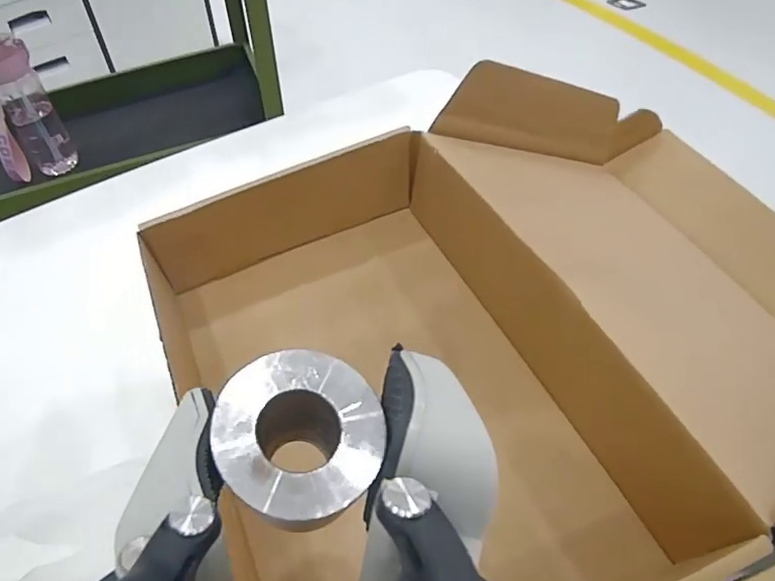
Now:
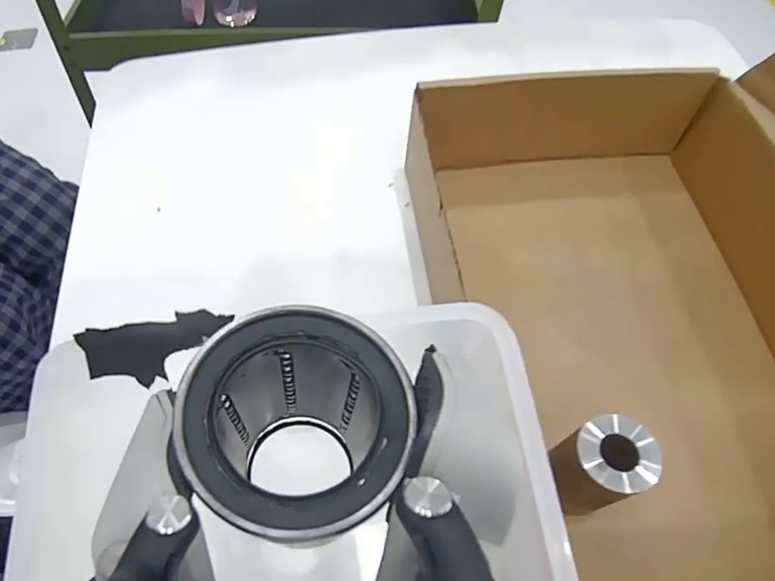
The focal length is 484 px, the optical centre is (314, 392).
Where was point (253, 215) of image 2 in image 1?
[38, 376]
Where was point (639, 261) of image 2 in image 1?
[394, 317]
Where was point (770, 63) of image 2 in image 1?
[454, 103]
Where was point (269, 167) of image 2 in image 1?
[51, 325]
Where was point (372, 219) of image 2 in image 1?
[147, 349]
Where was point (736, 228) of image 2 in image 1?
[469, 261]
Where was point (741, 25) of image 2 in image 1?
[545, 30]
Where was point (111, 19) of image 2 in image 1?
out of view
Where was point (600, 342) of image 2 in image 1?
hidden
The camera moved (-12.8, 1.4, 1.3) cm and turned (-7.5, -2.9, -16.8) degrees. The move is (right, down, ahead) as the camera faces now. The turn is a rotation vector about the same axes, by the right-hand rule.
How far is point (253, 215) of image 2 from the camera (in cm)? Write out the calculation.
Match in image 1: (38, 376)
Lens distortion: small
Without the rotation = (38, 376) rotated by (7.5, 2.9, 16.8) degrees = (89, 238)
Parallax in x = 89 - 253 = -164 px
Pixels from centre = 89 - 314 = -225 px
Depth = (focal length · move right - pixels from centre · move ahead) / parallax = (484 · (-12.8) - (-225) · 1.3) / (-164) = (-6195.2 - (-292.5)) / (-164) = -5902.7 / (-164) = 36.0 cm
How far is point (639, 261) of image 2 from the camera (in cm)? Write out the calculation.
Match in image 1: (394, 317)
Lens distortion: too large to triangulate
Depth ≈ 31.3 cm
